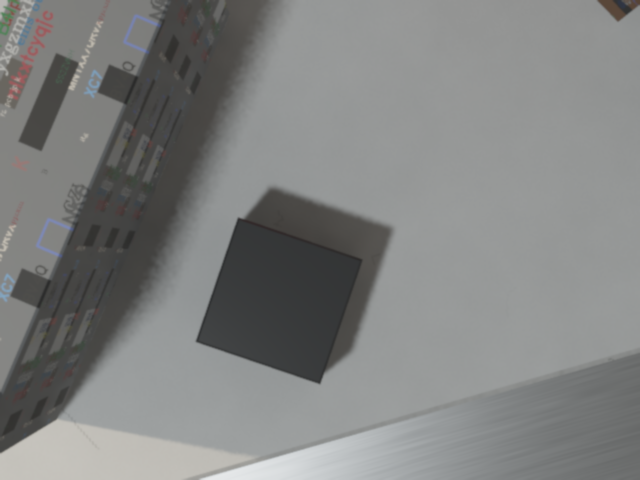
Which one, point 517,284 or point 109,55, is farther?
point 517,284

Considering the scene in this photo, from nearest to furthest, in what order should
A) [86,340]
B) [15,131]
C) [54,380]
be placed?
[15,131] → [54,380] → [86,340]

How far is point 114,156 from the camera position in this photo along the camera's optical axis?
0.60 m

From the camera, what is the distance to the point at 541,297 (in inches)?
30.23

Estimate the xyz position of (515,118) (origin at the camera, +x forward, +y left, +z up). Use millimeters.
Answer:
(768, -71, 44)

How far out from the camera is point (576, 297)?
2.519 feet

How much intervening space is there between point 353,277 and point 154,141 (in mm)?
85

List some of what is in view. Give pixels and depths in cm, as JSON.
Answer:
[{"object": "cube", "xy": [279, 300], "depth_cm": 72.3}]

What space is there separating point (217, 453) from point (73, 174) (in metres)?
0.22

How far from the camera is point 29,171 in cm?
57.4

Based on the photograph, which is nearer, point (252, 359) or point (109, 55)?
point (109, 55)

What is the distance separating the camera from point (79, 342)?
2.386 feet

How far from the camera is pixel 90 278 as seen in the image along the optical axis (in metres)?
0.67

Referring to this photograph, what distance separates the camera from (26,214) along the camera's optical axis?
574 mm

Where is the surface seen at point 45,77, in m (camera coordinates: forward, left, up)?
(0.574, 0.074, 0.044)

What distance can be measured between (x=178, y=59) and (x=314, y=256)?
9.9 cm

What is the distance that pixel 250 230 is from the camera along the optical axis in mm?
723

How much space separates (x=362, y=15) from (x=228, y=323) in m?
0.13
